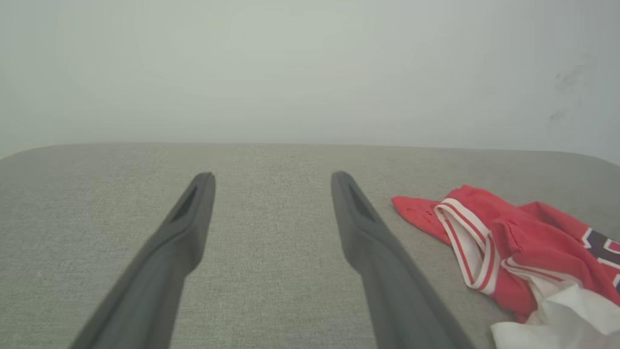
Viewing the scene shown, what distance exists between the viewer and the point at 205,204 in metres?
0.089

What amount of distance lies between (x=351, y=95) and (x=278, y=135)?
0.178 meters

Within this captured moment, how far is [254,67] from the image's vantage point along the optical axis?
0.564 meters

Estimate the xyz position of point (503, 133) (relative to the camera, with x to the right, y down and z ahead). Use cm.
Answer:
(47.1, -10.2, 75.5)

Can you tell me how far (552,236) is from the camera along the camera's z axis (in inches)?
9.75

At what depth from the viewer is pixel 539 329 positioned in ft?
0.682

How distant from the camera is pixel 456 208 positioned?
12.25 inches

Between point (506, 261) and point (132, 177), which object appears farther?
point (132, 177)

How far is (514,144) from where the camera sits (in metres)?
0.781

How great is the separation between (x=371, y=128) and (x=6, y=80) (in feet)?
2.445

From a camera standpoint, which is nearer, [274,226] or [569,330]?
[569,330]

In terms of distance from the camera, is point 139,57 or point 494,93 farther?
point 494,93

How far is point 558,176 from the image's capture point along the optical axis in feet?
1.602

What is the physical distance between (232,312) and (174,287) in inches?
6.93

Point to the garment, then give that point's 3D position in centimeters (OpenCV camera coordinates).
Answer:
(538, 248), at (17.0, 5.5, 23.4)

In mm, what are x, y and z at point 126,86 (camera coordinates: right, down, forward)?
(-357, -172, 536)

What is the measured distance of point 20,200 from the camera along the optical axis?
0.297 metres

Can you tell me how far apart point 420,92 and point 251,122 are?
1.217 feet
